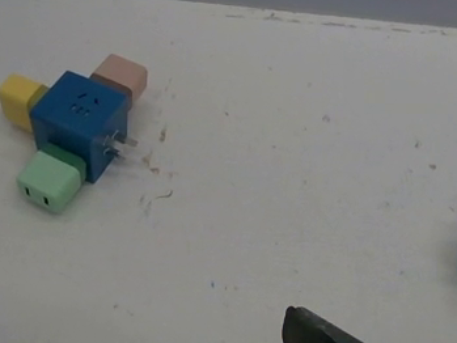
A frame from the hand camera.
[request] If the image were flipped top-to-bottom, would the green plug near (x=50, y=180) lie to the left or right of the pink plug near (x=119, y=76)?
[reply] left
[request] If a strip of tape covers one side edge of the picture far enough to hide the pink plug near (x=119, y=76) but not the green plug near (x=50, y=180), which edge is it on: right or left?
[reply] right
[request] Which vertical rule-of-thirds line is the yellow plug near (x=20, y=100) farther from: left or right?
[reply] right
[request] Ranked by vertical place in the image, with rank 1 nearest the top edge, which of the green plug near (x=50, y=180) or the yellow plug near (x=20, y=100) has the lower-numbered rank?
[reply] the yellow plug
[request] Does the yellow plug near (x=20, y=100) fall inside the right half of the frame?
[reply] no
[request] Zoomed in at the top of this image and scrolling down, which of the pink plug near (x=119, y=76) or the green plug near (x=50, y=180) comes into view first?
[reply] the pink plug
